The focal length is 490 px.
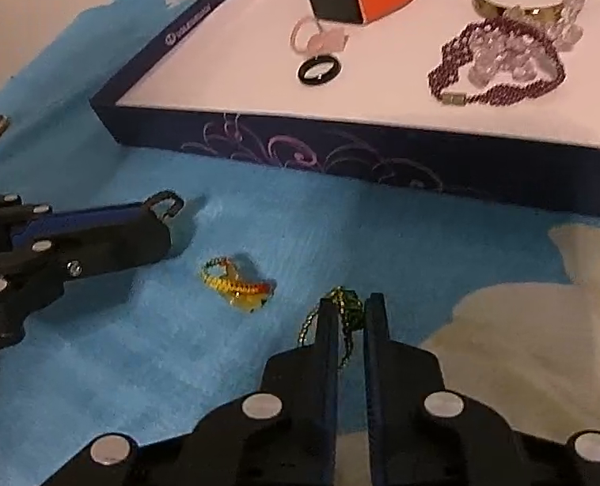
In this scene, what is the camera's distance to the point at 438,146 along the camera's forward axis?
14.5cm

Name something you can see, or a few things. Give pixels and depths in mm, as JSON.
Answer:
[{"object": "tray", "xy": [423, 165], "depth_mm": 157}]

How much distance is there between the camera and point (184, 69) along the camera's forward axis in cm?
28.9

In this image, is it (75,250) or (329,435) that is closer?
(329,435)

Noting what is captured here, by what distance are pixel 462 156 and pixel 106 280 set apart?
6.15 inches

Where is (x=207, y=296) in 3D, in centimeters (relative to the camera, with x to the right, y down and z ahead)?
(-3.4, 2.0, 17.7)

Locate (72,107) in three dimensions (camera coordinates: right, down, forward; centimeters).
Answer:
(-17.8, -10.0, 33.6)

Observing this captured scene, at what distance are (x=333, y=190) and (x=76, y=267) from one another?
0.100 m

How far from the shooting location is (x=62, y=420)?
6.54 inches

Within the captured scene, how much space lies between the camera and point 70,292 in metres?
0.208

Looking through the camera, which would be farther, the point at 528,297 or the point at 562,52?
the point at 562,52

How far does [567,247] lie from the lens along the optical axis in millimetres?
133

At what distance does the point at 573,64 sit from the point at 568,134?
0.153 ft

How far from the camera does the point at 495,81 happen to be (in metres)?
0.187

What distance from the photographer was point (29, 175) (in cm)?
29.8

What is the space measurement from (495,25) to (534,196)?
102 millimetres

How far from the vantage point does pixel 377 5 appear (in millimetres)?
244

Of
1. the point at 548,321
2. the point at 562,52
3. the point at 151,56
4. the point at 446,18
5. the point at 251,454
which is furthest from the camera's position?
the point at 151,56
